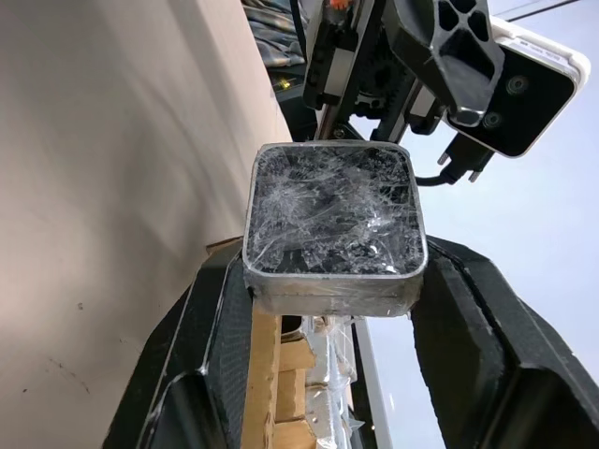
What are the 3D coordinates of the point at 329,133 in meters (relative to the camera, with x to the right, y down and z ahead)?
(0.014, -0.038, 0.157)

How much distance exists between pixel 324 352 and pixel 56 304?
0.594 ft

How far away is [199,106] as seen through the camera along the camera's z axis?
0.861 feet

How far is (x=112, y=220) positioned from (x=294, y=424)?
11.8 centimetres

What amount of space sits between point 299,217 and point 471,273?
0.135ft

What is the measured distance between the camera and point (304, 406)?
0.199 m

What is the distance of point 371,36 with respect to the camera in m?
0.124

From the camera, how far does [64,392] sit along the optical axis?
4.11 inches

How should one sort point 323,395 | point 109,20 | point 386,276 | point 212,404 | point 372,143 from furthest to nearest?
point 323,395 > point 109,20 > point 372,143 > point 386,276 > point 212,404

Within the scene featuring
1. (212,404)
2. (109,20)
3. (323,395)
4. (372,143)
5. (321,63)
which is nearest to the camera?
(212,404)

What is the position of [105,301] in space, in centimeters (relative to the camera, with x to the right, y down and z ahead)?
(-6.7, 2.8, 12.8)

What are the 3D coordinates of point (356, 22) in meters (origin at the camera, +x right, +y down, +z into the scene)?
(0.021, -0.068, 0.125)

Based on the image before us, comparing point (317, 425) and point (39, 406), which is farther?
point (317, 425)

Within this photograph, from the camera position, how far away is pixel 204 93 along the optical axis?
0.278 metres

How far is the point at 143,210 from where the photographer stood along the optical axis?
16.5cm

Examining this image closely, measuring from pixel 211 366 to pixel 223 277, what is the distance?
21 millimetres

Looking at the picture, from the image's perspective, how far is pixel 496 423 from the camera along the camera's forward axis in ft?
0.204

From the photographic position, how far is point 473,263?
0.077 meters

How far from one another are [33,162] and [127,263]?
50 millimetres

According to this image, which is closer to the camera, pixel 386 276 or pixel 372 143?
pixel 386 276

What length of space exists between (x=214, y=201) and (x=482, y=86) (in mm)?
186

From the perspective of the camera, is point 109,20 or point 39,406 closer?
point 39,406

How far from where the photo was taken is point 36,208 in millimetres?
111
